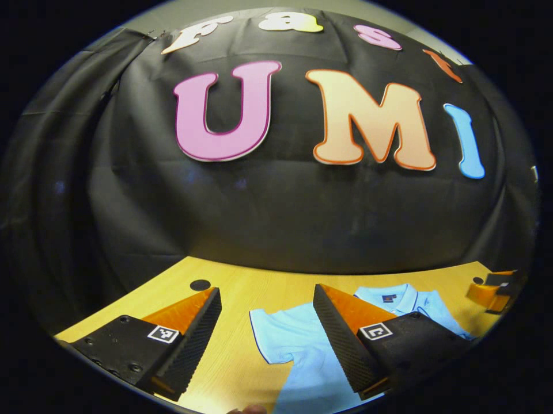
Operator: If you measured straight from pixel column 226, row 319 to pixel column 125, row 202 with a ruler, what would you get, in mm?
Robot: 524 mm.
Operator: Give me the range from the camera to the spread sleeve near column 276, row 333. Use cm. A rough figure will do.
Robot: 24 cm.
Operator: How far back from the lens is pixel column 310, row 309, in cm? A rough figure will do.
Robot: 30 cm.
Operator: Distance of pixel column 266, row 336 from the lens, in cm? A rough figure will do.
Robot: 23 cm.
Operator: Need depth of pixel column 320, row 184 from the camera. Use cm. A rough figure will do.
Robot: 38 cm.
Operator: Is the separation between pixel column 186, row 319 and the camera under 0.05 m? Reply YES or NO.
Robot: NO.
